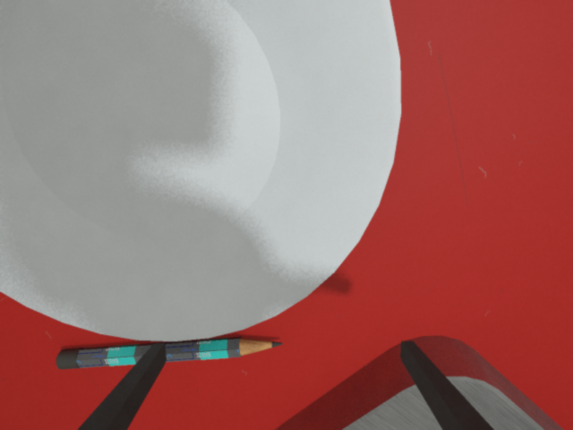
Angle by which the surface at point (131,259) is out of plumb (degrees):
68 degrees
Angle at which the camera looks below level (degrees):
66 degrees
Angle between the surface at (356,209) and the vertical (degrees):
61 degrees
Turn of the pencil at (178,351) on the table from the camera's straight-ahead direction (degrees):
81 degrees
